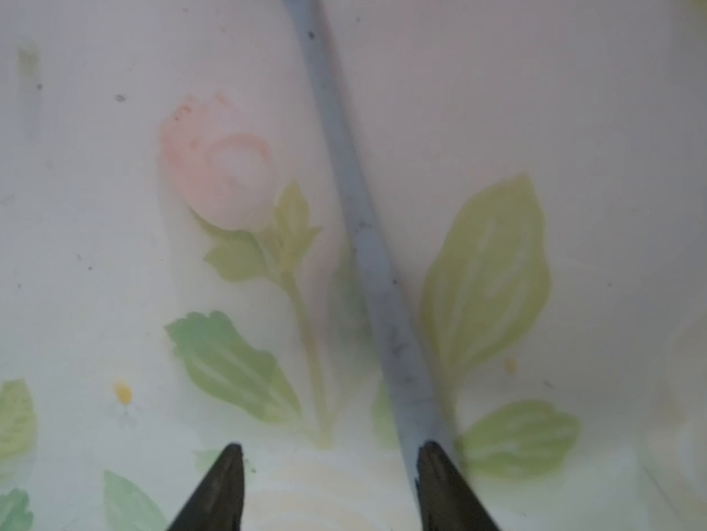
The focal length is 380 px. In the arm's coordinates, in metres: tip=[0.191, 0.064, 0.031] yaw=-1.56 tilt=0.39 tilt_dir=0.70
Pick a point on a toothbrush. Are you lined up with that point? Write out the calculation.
Toothbrush: pixel (402, 347)
Spot straight below the gripper: (353, 397)
Error right in the image ≈ 0.015 m
Error up in the image ≈ 0.017 m
Image right, in the arm's axes = (cos(yaw), sin(yaw)) = (cos(-1.56), sin(-1.56)) = (0.011, -1.000)
Image up, in the arm's axes = (-sin(yaw), cos(yaw)) = (1.000, 0.011)
Move = error right · image right + error up · image up = 0.015 · (0.011, -1.000) + 0.017 · (1.000, 0.011) = (0.017, -0.015) m
Goal = tip + move = (0.191, 0.064) + (0.017, -0.015) = (0.208, 0.049) m
Distance to move = √(0.017² + (-0.015)²) = 0.023 m
Lined up (within 0.02 m)? 0.023 ≥ 0.02, so no
